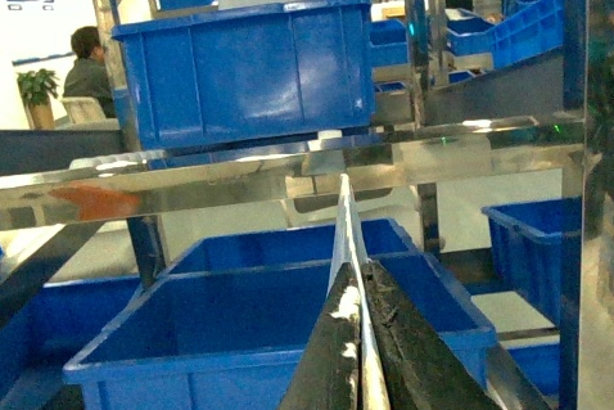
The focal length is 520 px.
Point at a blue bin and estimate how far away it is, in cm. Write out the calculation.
Location: (262, 71)
Opposite edges: (130, 88), (367, 59)
Size in pixels = √((367 − 130)² + (88 − 59)²) = 239 px
True size ≈ 32.2 cm
Distance = focal length × true size ÷ size in pixels = 520 × 32.2 ÷ 239 = 70.1 cm
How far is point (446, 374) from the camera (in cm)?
7.0
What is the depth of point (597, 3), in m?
0.37
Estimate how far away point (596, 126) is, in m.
0.39
